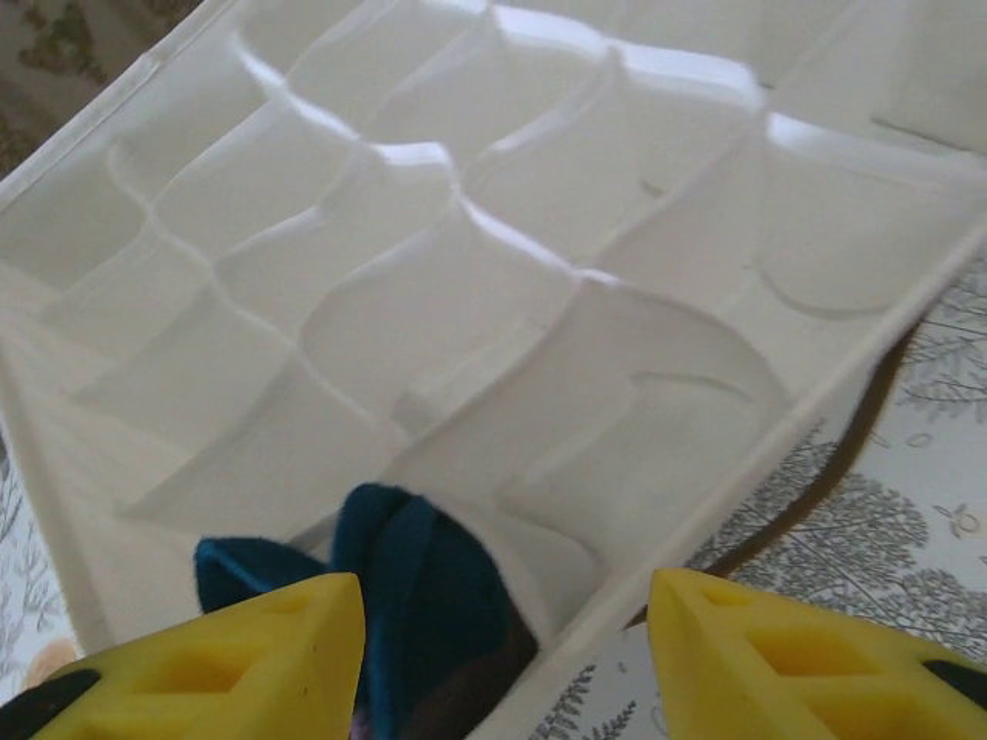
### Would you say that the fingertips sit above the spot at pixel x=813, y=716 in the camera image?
yes

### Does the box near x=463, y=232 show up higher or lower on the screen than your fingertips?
higher

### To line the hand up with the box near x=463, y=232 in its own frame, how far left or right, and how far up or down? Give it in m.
0.012 m left / 0.028 m up

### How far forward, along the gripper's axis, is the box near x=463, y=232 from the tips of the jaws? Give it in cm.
around 13.3 cm

